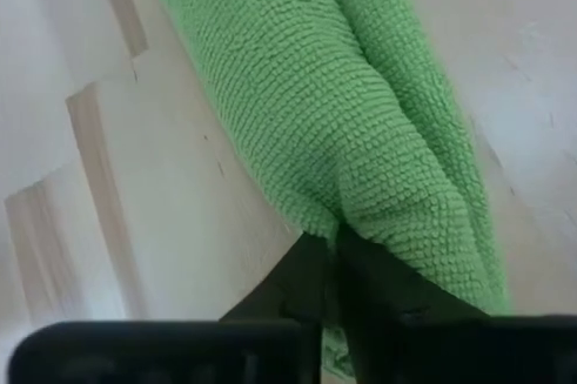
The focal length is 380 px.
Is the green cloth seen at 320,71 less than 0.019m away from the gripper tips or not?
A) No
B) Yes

A

